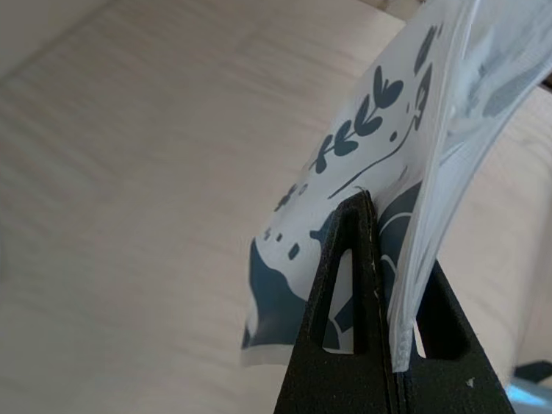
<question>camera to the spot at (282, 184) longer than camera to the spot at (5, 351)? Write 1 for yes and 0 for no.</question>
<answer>1</answer>
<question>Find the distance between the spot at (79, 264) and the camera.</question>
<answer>26.2 cm</answer>
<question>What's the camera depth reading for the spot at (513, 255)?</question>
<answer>29.6 cm</answer>
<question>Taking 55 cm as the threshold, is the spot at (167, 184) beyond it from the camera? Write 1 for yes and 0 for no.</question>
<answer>0</answer>
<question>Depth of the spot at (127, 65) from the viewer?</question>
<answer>34.1 cm</answer>
